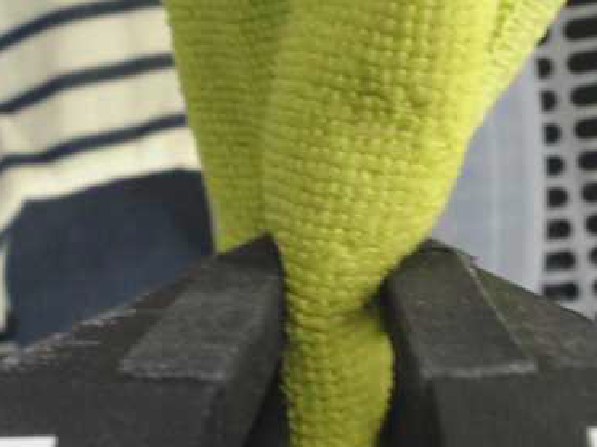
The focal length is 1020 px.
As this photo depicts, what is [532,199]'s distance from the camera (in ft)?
1.158

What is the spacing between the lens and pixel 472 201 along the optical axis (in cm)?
34.8

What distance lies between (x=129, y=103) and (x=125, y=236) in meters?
0.052

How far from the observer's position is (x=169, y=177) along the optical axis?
33.8 centimetres

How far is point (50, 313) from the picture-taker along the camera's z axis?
0.345 meters

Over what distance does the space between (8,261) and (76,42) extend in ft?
0.272

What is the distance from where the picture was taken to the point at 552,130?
18.09 inches

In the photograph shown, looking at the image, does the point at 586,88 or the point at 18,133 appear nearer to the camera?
the point at 18,133

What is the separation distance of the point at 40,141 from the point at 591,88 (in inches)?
9.97

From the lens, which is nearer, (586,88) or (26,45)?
(26,45)

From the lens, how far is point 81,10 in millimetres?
309

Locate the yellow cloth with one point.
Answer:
[350,77]

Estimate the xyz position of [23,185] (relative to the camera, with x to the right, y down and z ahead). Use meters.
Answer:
(-0.080, -0.011, 0.302)

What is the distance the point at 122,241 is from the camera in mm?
338

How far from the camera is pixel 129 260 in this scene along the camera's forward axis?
1.111 ft

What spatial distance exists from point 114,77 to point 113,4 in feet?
0.079

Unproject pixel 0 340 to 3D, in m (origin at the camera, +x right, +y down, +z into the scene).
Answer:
(-0.132, 0.052, 0.463)
